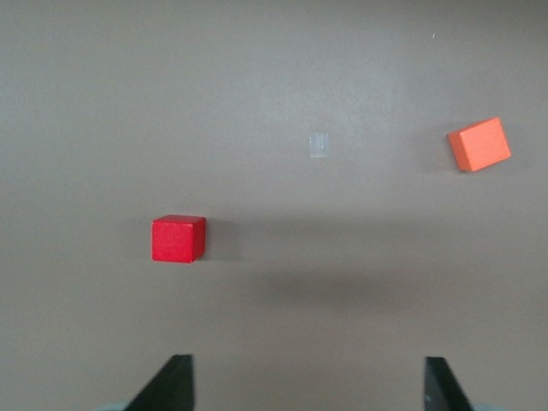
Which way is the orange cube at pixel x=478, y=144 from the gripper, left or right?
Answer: Right.
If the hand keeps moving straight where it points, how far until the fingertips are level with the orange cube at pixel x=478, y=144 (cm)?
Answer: Around 31.8 cm.
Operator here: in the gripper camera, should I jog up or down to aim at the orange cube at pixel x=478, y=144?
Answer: Up.
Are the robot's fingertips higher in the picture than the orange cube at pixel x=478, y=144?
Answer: No.
